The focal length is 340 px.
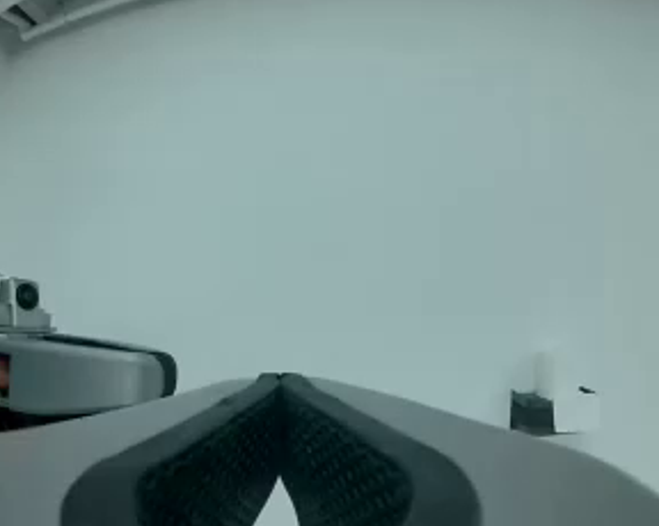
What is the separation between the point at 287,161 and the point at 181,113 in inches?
16.93

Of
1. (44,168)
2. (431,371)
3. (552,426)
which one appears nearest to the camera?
(552,426)

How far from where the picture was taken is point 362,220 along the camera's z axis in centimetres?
89.2

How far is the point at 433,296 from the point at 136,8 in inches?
65.33

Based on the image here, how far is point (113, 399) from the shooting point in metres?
0.13

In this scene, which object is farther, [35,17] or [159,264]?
[35,17]

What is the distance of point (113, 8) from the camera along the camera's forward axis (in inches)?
45.27

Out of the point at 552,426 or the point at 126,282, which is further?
the point at 126,282

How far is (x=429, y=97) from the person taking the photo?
3.010ft

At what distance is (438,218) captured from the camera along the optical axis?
0.87 metres

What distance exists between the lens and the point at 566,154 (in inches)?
33.73

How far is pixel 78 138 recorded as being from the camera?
1.05m

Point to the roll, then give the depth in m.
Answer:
(541, 380), 0.794 m

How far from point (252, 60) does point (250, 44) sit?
79 mm

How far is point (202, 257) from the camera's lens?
3.046ft

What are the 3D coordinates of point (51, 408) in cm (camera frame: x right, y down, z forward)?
(-11.4, 6.7, 11.7)

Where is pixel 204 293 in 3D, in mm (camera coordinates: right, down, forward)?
(-339, 92, 914)

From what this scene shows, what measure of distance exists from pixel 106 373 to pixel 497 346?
2.829 feet
